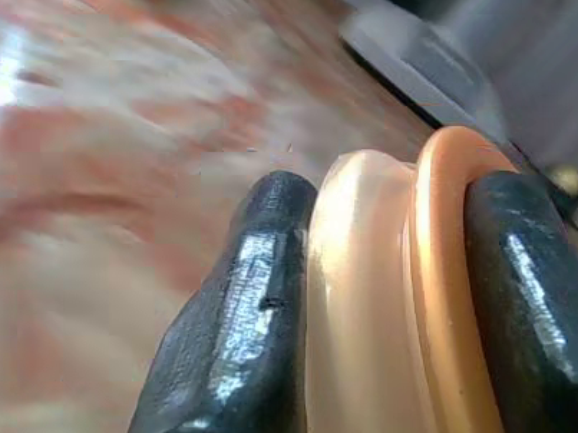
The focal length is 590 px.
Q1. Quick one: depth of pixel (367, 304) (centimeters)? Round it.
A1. 8 centimeters.

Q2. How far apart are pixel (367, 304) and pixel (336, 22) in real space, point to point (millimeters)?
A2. 679 millimeters.

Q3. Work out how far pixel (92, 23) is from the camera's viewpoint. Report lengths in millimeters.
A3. 339 millimeters.

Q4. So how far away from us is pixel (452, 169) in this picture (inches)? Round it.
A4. 4 inches.

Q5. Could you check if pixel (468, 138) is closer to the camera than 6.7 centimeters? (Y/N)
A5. N.

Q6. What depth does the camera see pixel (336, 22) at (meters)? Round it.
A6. 0.70 meters.

